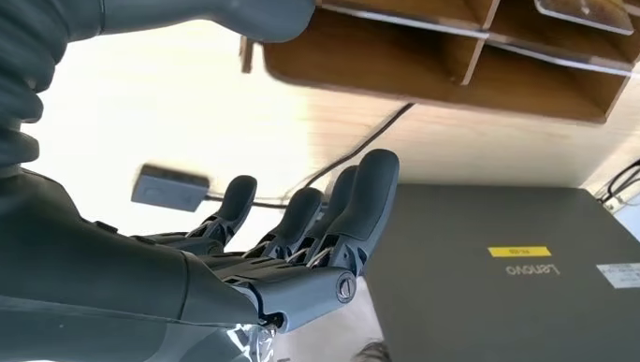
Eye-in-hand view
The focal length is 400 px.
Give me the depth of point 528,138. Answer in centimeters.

46.9 cm

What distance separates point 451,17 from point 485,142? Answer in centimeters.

31.2 cm

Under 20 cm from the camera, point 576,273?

nope

